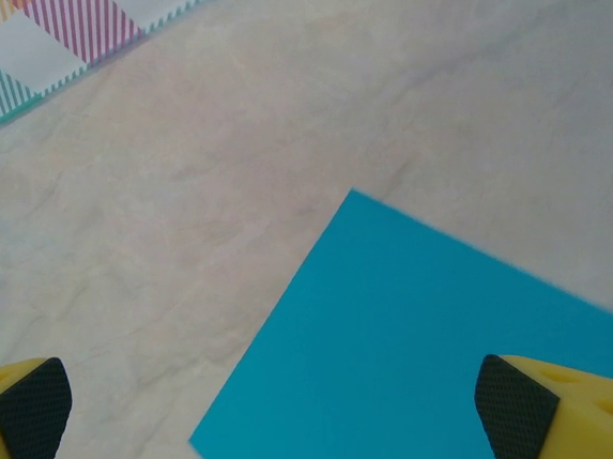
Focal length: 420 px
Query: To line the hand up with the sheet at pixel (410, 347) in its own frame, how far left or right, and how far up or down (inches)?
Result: 3.0 right / 3.6 down
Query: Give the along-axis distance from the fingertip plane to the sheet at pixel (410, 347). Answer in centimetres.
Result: 10.7
